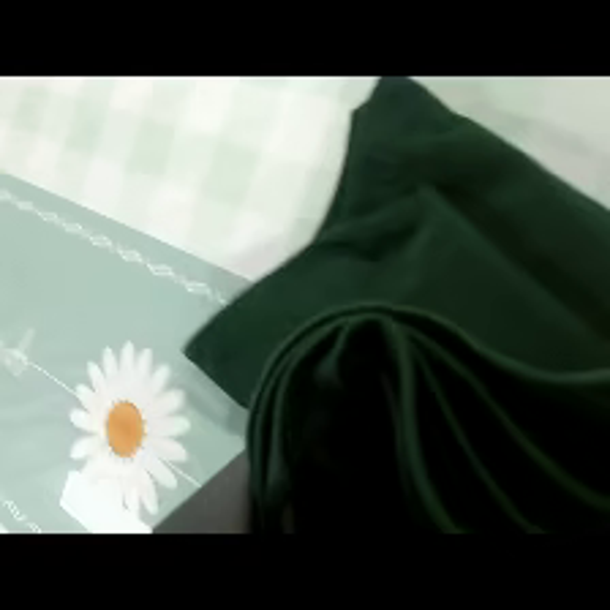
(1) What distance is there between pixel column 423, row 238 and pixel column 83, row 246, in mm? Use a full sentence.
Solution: Pixel column 423, row 238 and pixel column 83, row 246 are 284 millimeters apart.
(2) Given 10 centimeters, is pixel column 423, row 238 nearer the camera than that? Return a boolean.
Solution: False
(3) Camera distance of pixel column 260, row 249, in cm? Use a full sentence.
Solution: Along the camera's viewing axis, pixel column 260, row 249 is 39.6 centimeters out.
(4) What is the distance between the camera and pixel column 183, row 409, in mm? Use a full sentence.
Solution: The camera is separated from pixel column 183, row 409 by 418 millimeters.
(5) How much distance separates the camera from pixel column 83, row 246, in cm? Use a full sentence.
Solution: From the lens, pixel column 83, row 246 is about 49.5 centimeters away.
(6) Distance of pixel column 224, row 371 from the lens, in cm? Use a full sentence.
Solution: Along the camera's viewing axis, pixel column 224, row 371 is 37.1 centimeters out.
